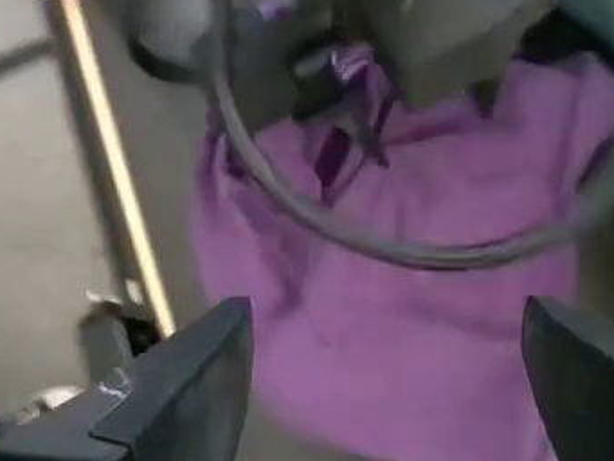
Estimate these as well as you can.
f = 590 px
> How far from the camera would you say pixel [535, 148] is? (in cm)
Approx. 32.7 centimeters.
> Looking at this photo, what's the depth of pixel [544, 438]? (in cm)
Approx. 29.8 centimeters.
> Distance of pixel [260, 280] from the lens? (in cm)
Approx. 35.0 centimeters.
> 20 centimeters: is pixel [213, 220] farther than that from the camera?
Yes.
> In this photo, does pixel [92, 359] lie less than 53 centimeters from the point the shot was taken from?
Yes.
